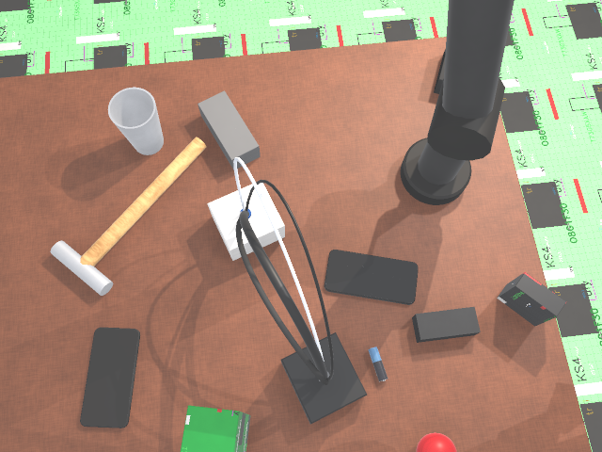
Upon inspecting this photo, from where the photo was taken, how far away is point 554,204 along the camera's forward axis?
1808mm

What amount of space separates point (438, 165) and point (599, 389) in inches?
43.91

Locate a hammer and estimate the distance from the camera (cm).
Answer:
[123,223], 92.6 cm

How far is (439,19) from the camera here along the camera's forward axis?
6.694 ft

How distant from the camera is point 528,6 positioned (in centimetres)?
206.6

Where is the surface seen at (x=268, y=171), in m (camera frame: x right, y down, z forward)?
(-0.056, -0.093, 0.987)

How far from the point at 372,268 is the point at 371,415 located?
224mm

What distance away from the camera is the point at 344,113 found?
102.8 cm

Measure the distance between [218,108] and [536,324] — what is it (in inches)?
24.55

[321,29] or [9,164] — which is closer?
[9,164]

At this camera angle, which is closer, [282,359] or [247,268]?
[247,268]

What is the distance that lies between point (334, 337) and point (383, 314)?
99 millimetres

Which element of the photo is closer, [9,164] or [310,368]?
[310,368]

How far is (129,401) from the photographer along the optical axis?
0.850 metres

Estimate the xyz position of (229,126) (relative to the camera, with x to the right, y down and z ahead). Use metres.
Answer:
(-0.121, -0.167, 0.970)

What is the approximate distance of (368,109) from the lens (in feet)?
3.384

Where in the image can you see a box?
(531,299)

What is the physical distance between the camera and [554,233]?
177.6cm

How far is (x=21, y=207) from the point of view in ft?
3.146
